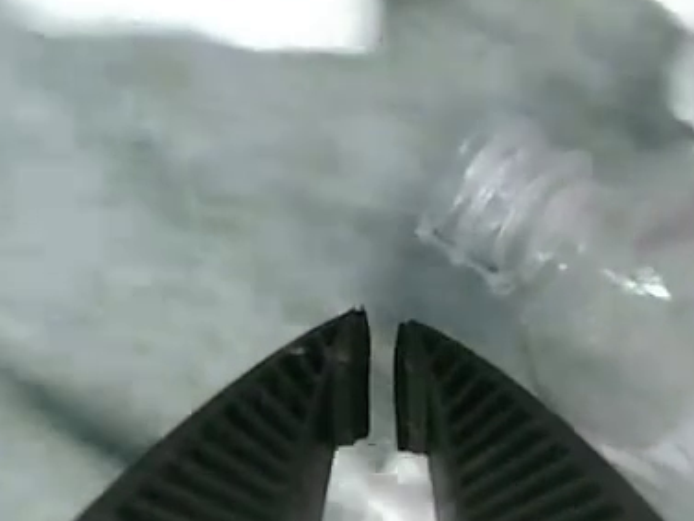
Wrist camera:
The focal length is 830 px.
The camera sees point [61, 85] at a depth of 12.4 cm.
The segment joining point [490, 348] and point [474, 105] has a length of 4.0 cm.
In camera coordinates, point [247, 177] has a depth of 12.6 cm.
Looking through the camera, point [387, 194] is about 12.4 cm away.
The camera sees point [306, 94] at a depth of 12.0 cm.
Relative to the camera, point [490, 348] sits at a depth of 13.2 cm.
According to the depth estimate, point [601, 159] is 11.8 cm from the camera.
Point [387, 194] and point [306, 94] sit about 1.9 cm from each other.
